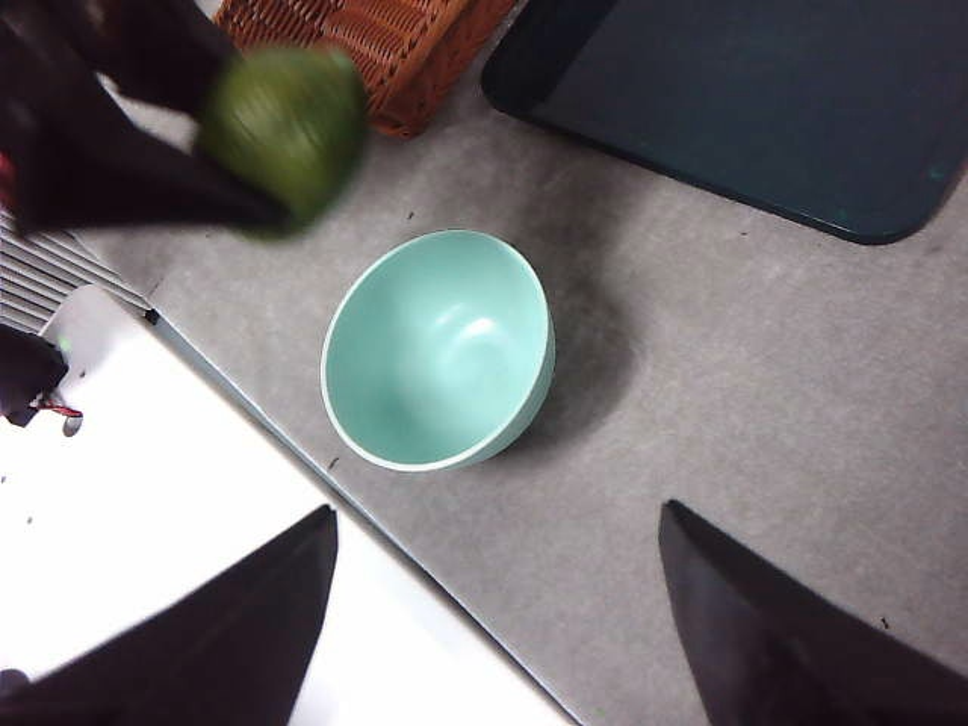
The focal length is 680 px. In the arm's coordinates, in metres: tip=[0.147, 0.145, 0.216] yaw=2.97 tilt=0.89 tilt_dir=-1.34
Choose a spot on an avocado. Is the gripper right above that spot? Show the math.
Avocado: pixel (285, 124)
Spot straight below the gripper: (699, 612)
Offset right in the image ≈ -0.065 m
Offset up in the image ≈ 0.116 m
Image right, in the arm's axes = (cos(yaw), sin(yaw)) = (cos(2.97), sin(2.97)) = (-0.985, 0.171)
Image up, in the arm's axes = (-sin(yaw), cos(yaw)) = (-0.171, -0.985)
Move = offset right × image right + offset up × image up = -0.065 × (-0.985, 0.171) + 0.116 × (-0.171, -0.985) = (0.044, -0.125) m
Target = tip + move = (0.147, 0.145) + (0.044, -0.125) = (0.191, 0.020) m
Distance to move = √(0.044² + (-0.125)²) = 0.133 m
Lined up (within 0.02 m)? 0.133 ≥ 0.02, so no
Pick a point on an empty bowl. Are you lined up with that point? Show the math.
Empty bowl: pixel (440, 348)
Spot straight below the gripper: (699, 612)
Offset right in the image ≈ -0.120 m
Offset up in the image ≈ 0.138 m
Image right, in the arm's axes = (cos(yaw), sin(yaw)) = (cos(2.97), sin(2.97)) = (-0.985, 0.171)
Image up, in the arm's axes = (-sin(yaw), cos(yaw)) = (-0.171, -0.985)
Move = offset right × image right + offset up × image up = -0.120 × (-0.985, 0.171) + 0.138 × (-0.171, -0.985) = (0.095, -0.156) m
Target = tip + move = (0.147, 0.145) + (0.095, -0.156) = (0.242, -0.011) m
Distance to move = √(0.095² + (-0.156)²) = 0.183 m
Lined up (within 0.02 m)? 0.183 ≥ 0.02, so no
